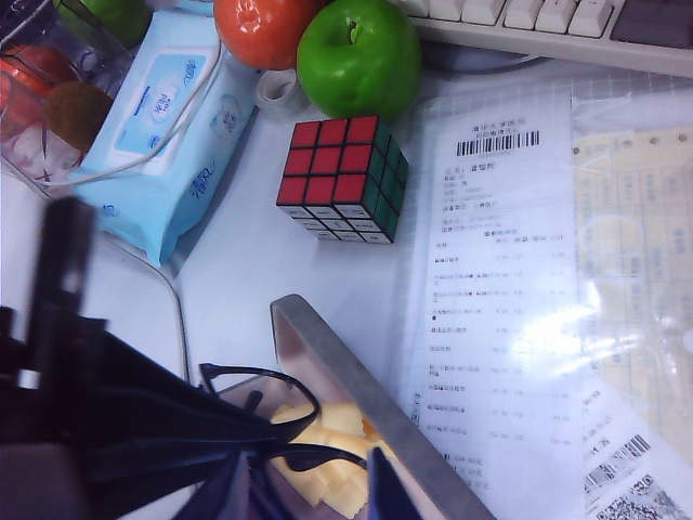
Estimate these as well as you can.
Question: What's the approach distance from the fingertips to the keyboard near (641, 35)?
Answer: Approximately 22 cm

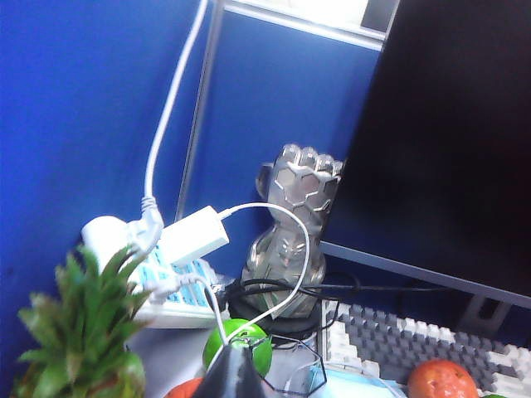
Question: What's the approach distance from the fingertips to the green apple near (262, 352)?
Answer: Approximately 23 cm

